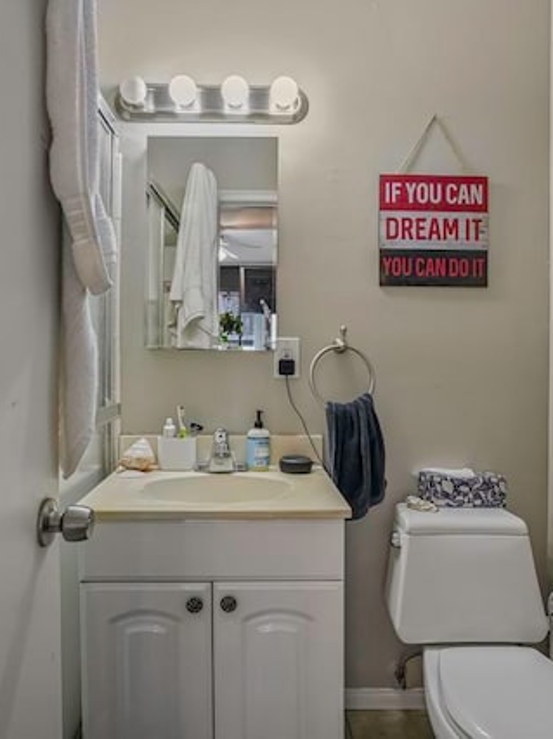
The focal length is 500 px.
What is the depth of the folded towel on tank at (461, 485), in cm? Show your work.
Edge pixels: (416, 487), (507, 488)
Real size ≈ 27.7 cm
Size in pixels = √((507 − 416)² + (488 − 487)²) = 91 px
Depth = focal length × real size ÷ size in pixels = 500 × 27.7 ÷ 91 = 152.2 cm
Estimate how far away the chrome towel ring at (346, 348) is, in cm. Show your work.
Edge pixels: (344, 324), (322, 405)
Real size ≈ 27.1 cm
Size in pixels = √((344 − 322)² + (405 − 324)²) = 84 px
Depth = focal length × real size ÷ size in pixels = 500 × 27.1 ÷ 84 = 161.3 cm
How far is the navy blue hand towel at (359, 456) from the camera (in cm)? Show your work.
Edge pixels: (347, 401), (362, 518)
Real size ≈ 35.6 cm
Size in pixels = √((362 − 347)² + (518 − 401)²) = 118 px
Depth = focal length × real size ÷ size in pixels = 500 × 35.6 ÷ 118 = 150.8 cm
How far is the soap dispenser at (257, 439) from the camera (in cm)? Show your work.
Edge pixels: (258, 409), (257, 470)
Real size ≈ 19.2 cm
Size in pixels = √((258 − 257)² + (470 − 409)²) = 61 px
Depth = focal length × real size ÷ size in pixels = 500 × 19.2 ÷ 61 = 157.4 cm
